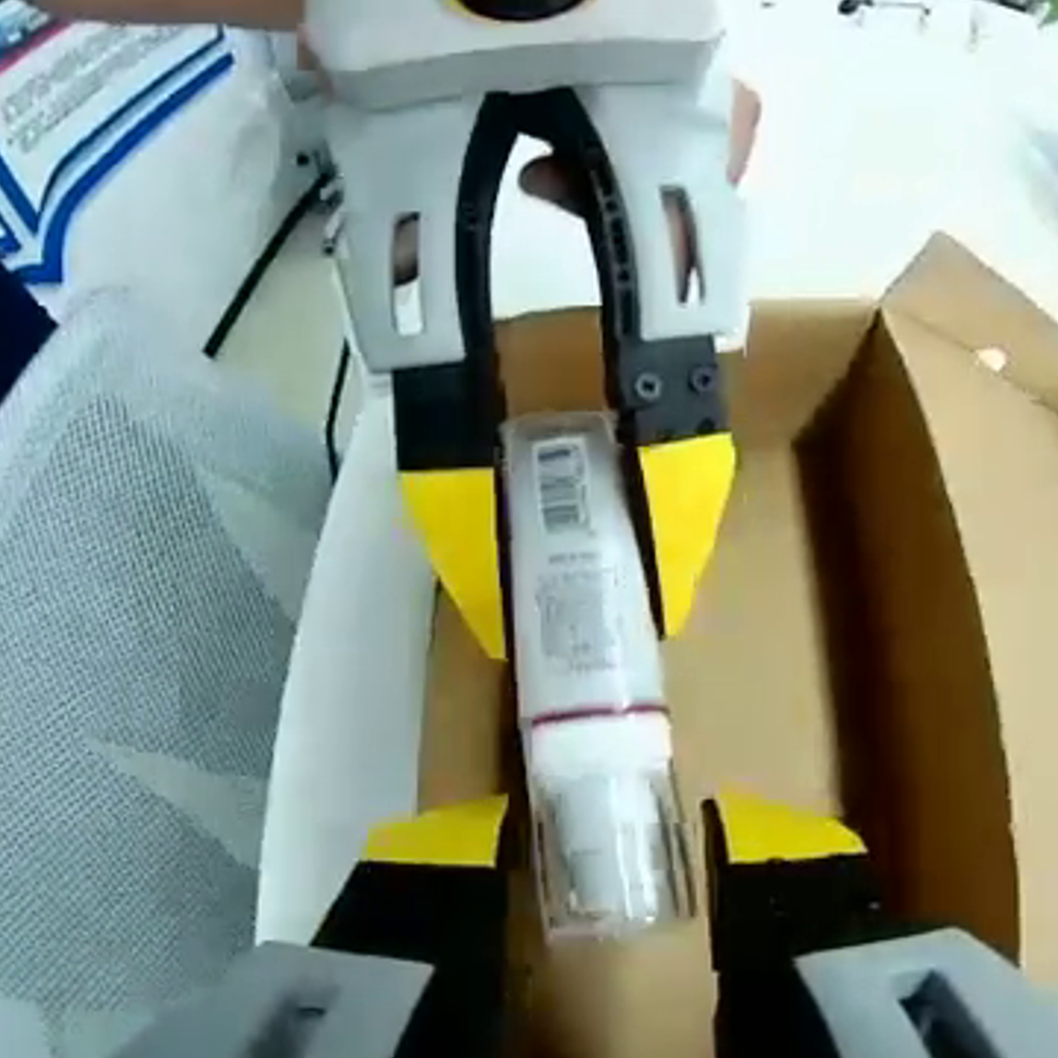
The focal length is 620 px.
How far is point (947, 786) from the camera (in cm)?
15.9
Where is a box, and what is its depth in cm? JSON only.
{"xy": [944, 645], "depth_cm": 17.0}
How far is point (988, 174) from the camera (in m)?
0.415
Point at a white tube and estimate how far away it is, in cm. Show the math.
Location: (586, 650)
Endpoints: (519, 682), (658, 664)
Apparent span = √((658 - 519)² + (682 - 664)²) = 140 px
True span ≈ 2.8 cm
Depth = focal length · true span / apparent span = 620 · 2.8 / 140 = 12.4 cm
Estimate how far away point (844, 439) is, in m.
0.256
